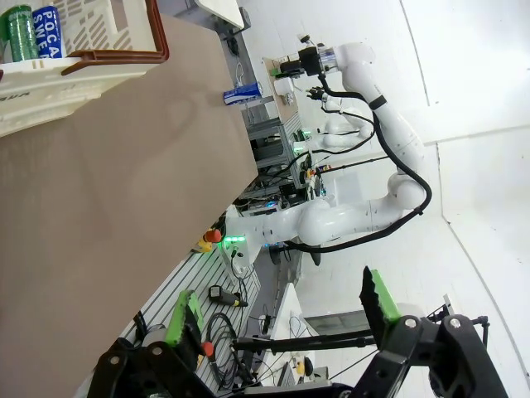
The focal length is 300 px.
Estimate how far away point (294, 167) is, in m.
2.59
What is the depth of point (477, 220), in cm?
360.0
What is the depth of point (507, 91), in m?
2.88
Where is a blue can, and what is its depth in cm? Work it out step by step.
Location: (245, 93)
Edge pixels: (224, 99), (261, 88)
Apparent span = sqrt((261 - 224)^2 + (99 - 88)^2) = 39 px
Real span: about 13.1 cm
Distance = focal length * real span / apparent span = 300 * 13.1 / 39 = 100.8 cm
